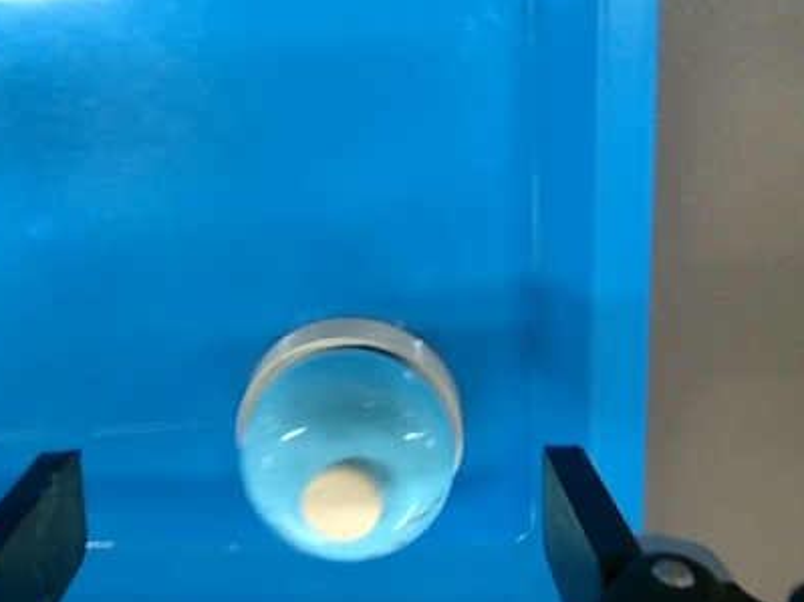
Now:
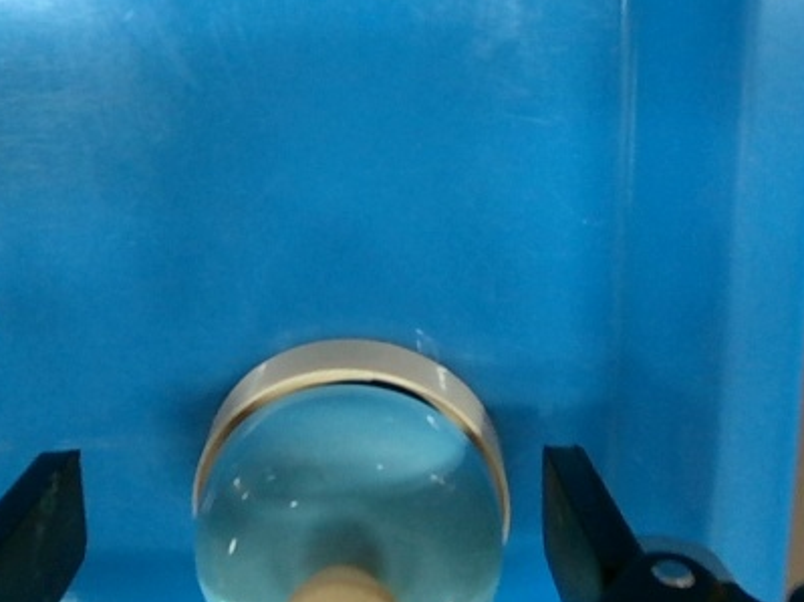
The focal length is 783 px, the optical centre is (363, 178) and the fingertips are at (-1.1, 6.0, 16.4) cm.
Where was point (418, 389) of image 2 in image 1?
[395, 351]
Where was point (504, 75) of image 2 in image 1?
[452, 86]
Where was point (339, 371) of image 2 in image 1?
[341, 339]
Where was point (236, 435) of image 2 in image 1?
[269, 385]
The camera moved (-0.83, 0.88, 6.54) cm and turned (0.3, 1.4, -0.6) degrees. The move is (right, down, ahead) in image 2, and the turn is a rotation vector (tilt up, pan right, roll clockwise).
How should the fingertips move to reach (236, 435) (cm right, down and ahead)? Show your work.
In image 1: (269, 385)
Lens distortion: small
Corrected for the turn = (269, 385) rotated by (-0.3, -1.4, 0.6) degrees = (247, 389)
Disparity in y = 389 - 435 = -46 px
Pixels from centre = 389 - 178 = 211 px
Depth = (focal length × move down - pixels from centre × move ahead) / disparity = (783 × 0.88 - 211 × 6.54) / (-46) = (689.04 - 1379.94) / (-46) = -690.9 / (-46) = 15.0 cm
Right of the camera = (x - centre x) × depth / focal length = (236 - 363) × 15.0 / 783 = -2.4 cm
Down from the camera = (y - centre y) × depth / focal length = (435 - 178) × 15.0 / 783 = 4.9 cm
Offset = (right, down, depth) - fingertips = (-2.4, 4.9, 15.0) - (-1.1, 6.0, 16.4) = (-1.3, -1.1, -1.4) cm
Between the fingers? maybe
